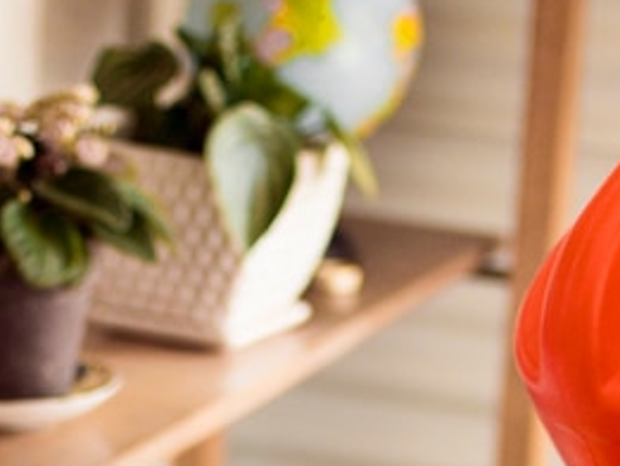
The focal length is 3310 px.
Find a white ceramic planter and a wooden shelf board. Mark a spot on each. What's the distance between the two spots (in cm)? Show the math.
White ceramic planter: at (214, 260), depth ~ 204.1 cm
Wooden shelf board: at (169, 405), depth ~ 194.4 cm
Offset across the image ~ 10.0 cm
Depth offset = 204.1 - 194.4 = 9.7 cm
Straight-line distance = sqrt(offset across the image**2 + depth offset**2) = sqrt(10.0**2 + 9.7**2) = 13.9 cm
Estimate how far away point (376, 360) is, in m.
2.583
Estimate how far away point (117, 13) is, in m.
2.339
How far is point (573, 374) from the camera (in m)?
1.508
